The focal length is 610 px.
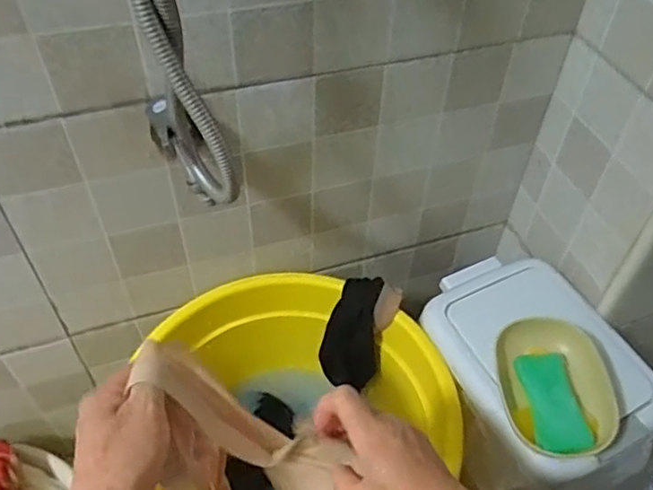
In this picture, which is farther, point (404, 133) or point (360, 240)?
point (360, 240)

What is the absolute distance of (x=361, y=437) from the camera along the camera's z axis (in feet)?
1.42

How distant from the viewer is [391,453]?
423 millimetres

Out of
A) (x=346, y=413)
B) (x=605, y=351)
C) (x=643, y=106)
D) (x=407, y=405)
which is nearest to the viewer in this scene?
(x=346, y=413)

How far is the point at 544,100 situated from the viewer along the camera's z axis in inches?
28.49

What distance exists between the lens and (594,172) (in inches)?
26.76

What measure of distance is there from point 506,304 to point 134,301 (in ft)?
1.46

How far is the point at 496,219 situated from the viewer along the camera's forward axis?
0.85m

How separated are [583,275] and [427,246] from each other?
21.1 cm

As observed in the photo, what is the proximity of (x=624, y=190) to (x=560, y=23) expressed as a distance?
19.7 centimetres

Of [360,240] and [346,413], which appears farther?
[360,240]

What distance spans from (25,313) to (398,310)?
419mm

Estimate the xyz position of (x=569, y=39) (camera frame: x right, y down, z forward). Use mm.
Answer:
(270, -229, 666)

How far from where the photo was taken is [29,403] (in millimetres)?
807

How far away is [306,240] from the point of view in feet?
2.49

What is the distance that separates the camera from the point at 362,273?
82.2cm

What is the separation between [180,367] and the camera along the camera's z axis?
43.4cm

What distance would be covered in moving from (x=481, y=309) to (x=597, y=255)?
0.502ft

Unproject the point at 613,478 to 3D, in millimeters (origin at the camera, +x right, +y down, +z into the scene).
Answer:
(319, 260, 664)

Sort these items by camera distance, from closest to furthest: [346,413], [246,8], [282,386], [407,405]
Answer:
[346,413], [246,8], [407,405], [282,386]

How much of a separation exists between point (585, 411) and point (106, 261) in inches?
20.89

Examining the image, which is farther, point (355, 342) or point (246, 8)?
point (355, 342)

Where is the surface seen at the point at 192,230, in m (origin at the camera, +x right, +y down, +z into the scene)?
(-0.148, -0.016, 0.682)
